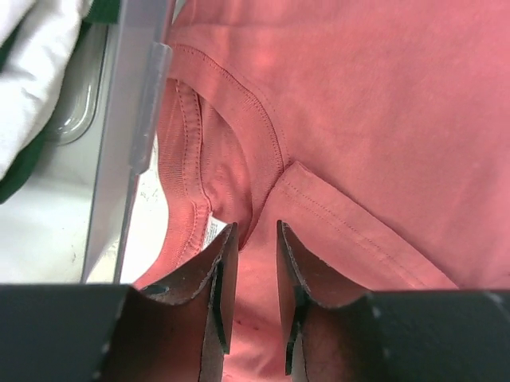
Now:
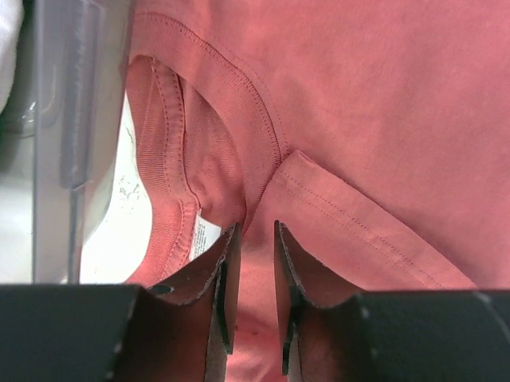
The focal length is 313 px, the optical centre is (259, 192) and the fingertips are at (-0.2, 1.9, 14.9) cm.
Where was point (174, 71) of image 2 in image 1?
[196, 92]
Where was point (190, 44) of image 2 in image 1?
[210, 71]
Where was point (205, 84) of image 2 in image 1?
[221, 103]
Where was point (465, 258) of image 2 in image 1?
[446, 261]
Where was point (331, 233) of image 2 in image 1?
[325, 235]
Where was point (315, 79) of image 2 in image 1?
[314, 102]
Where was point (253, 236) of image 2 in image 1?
[257, 237]
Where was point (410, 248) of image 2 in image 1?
[393, 248]
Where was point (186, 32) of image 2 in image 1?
[207, 60]
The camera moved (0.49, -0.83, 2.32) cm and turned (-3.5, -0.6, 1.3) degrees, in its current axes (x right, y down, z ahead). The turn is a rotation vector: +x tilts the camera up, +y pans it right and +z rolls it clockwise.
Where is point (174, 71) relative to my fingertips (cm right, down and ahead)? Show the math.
Match in image 1: (196, 92)
Lens distortion: small
Without the rotation = (196, 92) rotated by (3.5, 0.6, -1.3) degrees = (196, 72)
Parallax in x = 196 - 174 = 22 px
Pixels from centre = 196 - 259 = -63 px
Depth = (focal length · move right - pixels from centre · move ahead) / parallax = (313 · 0.49 - (-63) · 2.32) / 22 = (153.37 - (-146.16)) / 22 = 299.53 / 22 = 13.6 cm
Right of the camera = (x - centre x) · depth / focal length = (174 - 259) · 13.6 / 313 = -3.7 cm
Down from the camera = (y - centre y) · depth / focal length = (71 - 192) · 13.6 / 313 = -5.3 cm
From the fingertips = (right, down, depth) - fingertips = (-3.7, -5.3, 13.6) - (-0.2, 1.9, 14.9) = (-3.5, -7.2, -1.3) cm
Is that point where the fingertips would close? no
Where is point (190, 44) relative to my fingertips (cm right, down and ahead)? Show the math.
Match in image 1: (210, 71)
Lens distortion: small
Without the rotation = (210, 71) rotated by (3.5, 0.6, -1.3) degrees = (209, 50)
Parallax in x = 209 - 190 = 19 px
Pixels from centre = 209 - 259 = -50 px
Depth = (focal length · move right - pixels from centre · move ahead) / parallax = (313 · 0.49 - (-50) · 2.32) / 19 = (153.37 - (-116)) / 19 = 269.37 / 19 = 14.2 cm
Right of the camera = (x - centre x) · depth / focal length = (190 - 259) · 14.2 / 313 = -3.1 cm
Down from the camera = (y - centre y) · depth / focal length = (44 - 192) · 14.2 / 313 = -6.7 cm
From the fingertips = (right, down, depth) - fingertips = (-3.1, -6.7, 14.2) - (-0.2, 1.9, 14.9) = (-2.9, -8.6, -0.7) cm
Is that point where the fingertips would close? no
